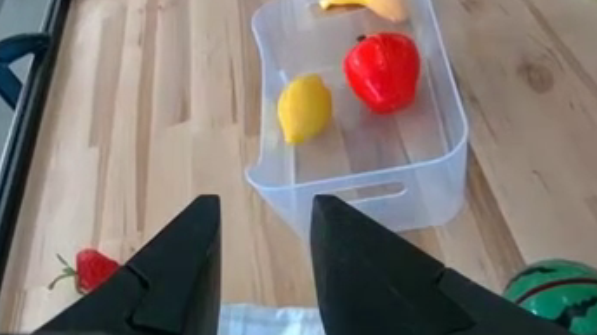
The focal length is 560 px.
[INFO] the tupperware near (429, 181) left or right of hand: right
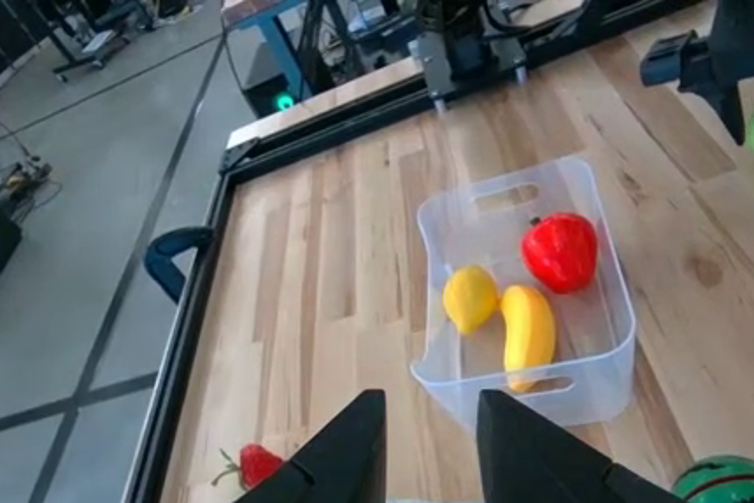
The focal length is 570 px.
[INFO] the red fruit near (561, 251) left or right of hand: right
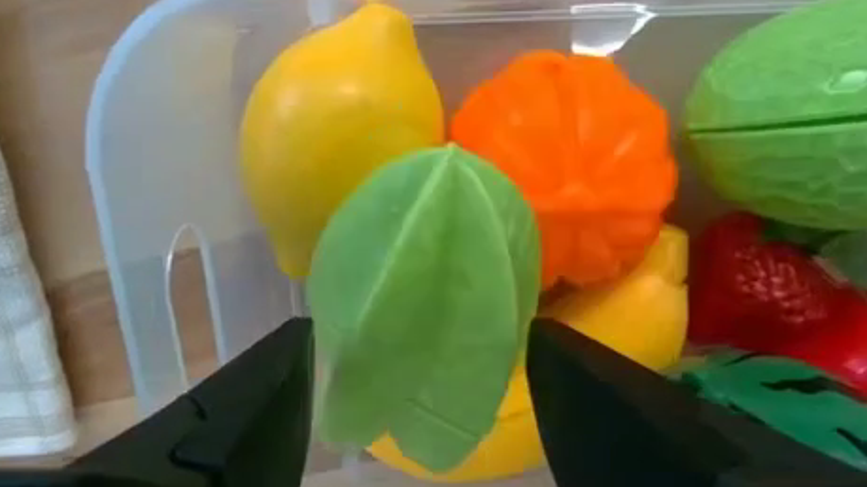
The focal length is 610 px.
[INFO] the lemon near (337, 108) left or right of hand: left
